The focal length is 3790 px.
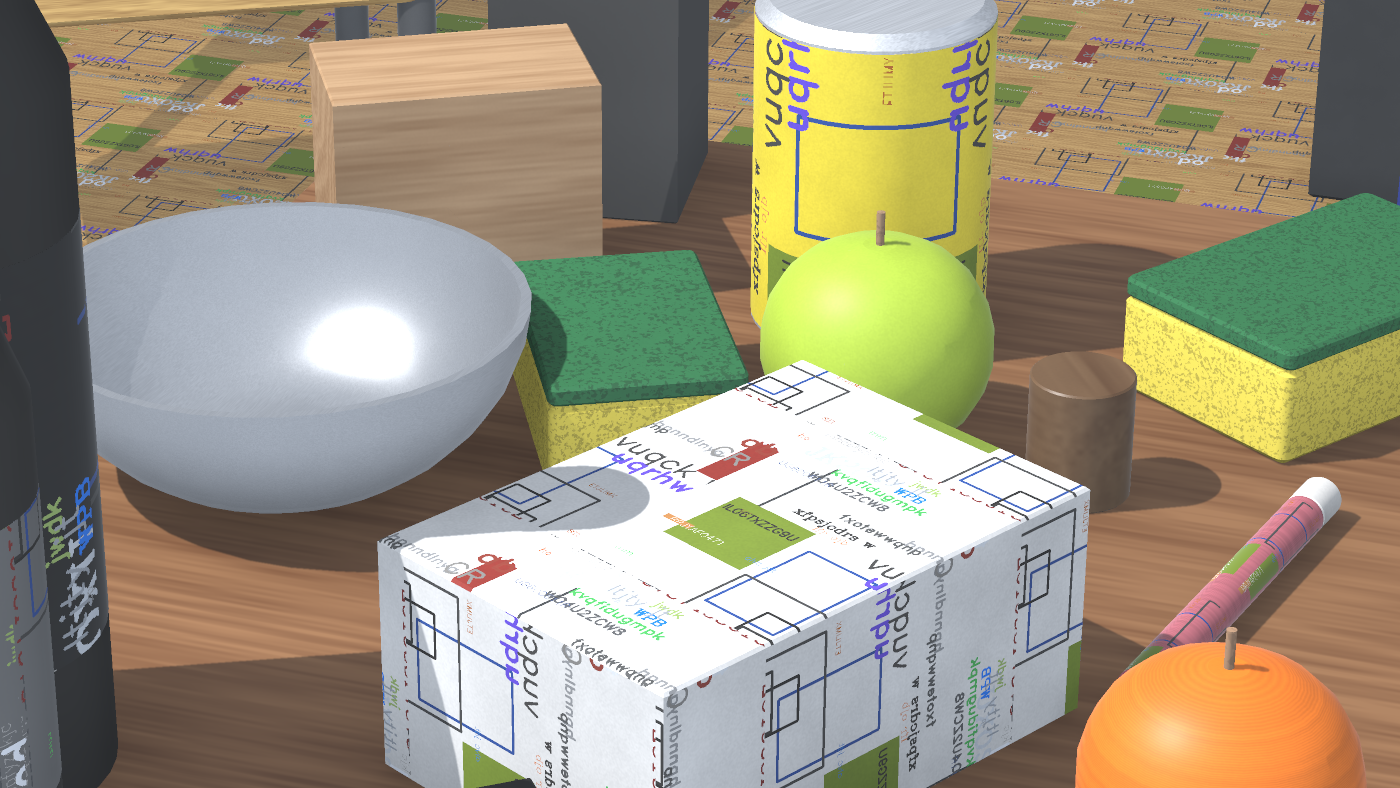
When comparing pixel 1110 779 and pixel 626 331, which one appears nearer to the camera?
pixel 1110 779

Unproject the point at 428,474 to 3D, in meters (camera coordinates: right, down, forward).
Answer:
(-0.079, 0.023, 1.107)

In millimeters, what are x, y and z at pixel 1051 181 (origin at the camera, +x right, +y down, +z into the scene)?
(326, -197, 3516)

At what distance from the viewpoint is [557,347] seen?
3.617 ft

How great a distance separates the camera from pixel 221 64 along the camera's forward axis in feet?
12.356

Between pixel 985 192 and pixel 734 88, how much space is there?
256.2cm

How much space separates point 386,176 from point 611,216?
119 millimetres

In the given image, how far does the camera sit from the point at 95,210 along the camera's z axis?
11.293 ft

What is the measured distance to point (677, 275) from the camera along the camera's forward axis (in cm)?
114.8

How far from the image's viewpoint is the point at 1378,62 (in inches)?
134.22

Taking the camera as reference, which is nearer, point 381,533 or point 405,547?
point 405,547

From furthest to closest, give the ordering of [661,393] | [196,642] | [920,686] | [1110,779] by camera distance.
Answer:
[661,393] → [196,642] → [920,686] → [1110,779]

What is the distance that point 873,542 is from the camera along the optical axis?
3.066 ft

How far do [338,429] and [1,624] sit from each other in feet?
0.664

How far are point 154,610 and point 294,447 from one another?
2.31 inches

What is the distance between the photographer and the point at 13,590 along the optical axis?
84.4 centimetres

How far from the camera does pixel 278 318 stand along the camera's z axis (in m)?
1.156
